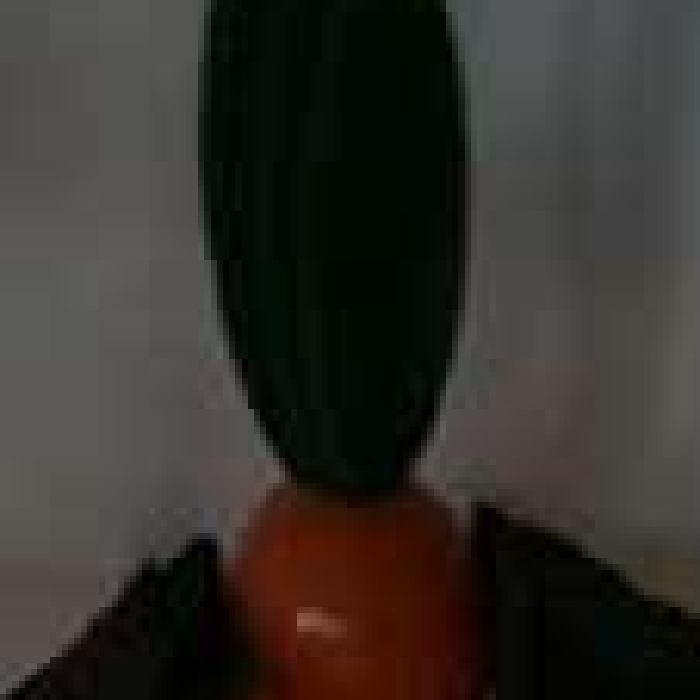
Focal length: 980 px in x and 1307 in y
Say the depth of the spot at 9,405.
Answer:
8.9 inches
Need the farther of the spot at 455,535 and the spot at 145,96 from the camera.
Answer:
The spot at 145,96
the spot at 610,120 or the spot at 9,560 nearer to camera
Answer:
The spot at 610,120
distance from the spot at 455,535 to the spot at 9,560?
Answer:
5.7 inches
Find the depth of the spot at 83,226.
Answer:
8.2 inches
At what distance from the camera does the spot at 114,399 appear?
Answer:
8.5 inches
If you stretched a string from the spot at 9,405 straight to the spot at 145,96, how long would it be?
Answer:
2.6 inches
